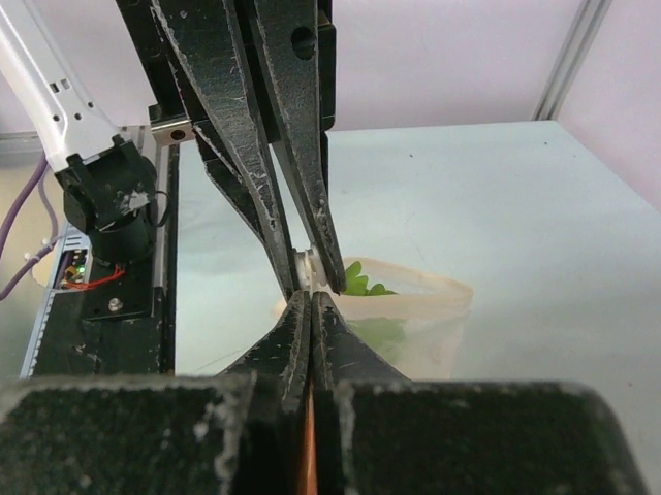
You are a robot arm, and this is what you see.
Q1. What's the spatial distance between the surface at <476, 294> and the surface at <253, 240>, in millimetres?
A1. Estimated: 283 mm.

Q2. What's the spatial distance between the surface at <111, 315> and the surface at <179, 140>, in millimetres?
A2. Estimated: 339 mm.

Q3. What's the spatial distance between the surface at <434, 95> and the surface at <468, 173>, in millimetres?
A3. Estimated: 207 mm.

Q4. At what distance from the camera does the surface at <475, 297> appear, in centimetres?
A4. Looks like 53.2 cm.

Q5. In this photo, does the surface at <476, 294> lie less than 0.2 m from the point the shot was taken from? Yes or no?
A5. No.

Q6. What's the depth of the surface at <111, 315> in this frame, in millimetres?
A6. I'd say 459 mm.

